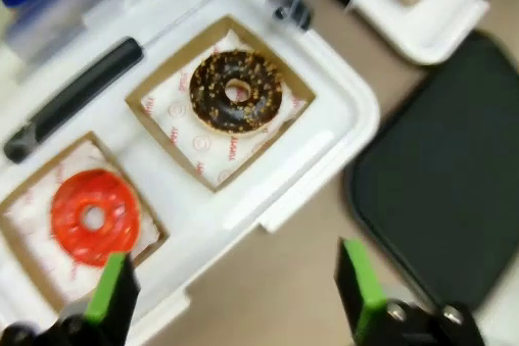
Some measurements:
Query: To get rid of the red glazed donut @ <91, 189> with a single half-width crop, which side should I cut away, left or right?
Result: left
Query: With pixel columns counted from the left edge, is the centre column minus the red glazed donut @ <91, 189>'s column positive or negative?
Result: positive
